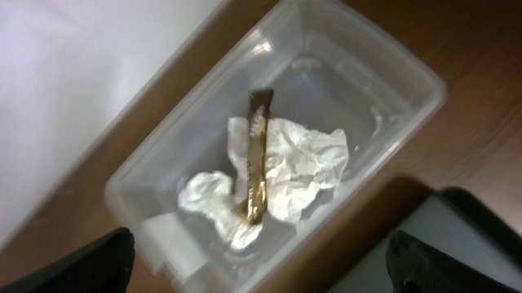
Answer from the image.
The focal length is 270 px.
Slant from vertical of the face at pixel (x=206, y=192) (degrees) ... 70
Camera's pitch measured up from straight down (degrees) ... 16
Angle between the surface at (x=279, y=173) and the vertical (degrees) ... 61
